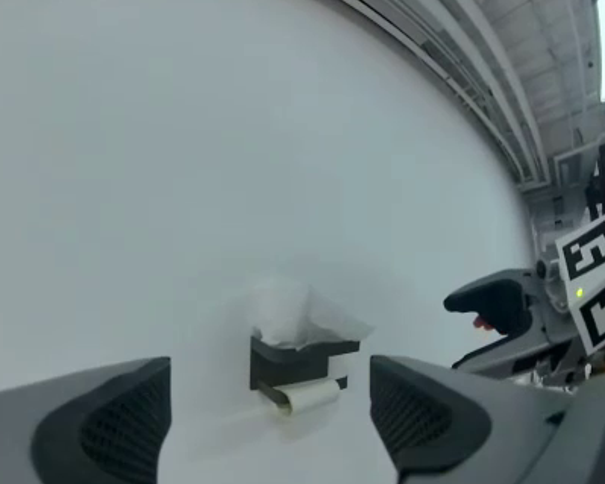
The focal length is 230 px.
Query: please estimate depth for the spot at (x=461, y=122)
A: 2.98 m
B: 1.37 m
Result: B
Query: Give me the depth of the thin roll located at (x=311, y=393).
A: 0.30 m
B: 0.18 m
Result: A
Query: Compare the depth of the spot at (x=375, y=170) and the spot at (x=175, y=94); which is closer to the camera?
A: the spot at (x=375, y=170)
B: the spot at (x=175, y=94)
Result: B
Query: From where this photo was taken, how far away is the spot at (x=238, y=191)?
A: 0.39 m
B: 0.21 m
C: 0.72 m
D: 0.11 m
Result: A
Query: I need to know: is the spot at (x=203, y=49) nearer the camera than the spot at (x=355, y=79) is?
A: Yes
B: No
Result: A
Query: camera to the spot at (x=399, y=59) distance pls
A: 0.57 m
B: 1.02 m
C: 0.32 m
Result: B
